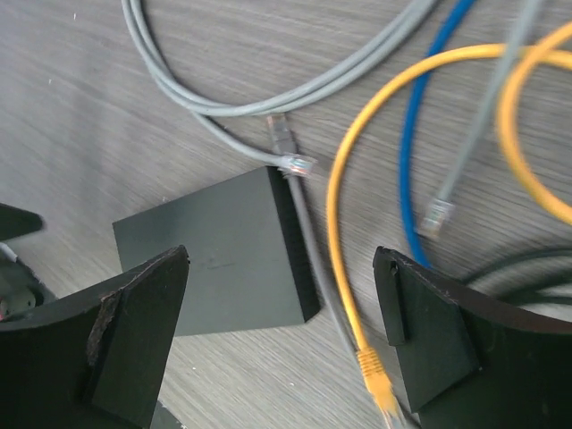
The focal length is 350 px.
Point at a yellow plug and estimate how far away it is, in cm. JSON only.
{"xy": [376, 379], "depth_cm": 19.2}
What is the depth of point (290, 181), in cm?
22.7
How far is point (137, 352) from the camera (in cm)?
10.1
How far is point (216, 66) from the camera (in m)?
0.257
